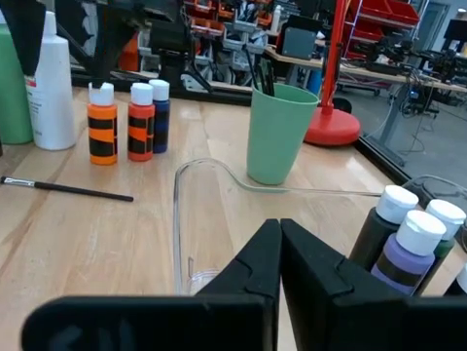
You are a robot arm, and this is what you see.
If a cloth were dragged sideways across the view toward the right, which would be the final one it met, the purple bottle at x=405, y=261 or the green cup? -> the purple bottle
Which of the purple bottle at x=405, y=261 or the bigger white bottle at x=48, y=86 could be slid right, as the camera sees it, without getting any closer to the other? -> the purple bottle
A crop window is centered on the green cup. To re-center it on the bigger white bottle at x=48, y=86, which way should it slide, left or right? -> left
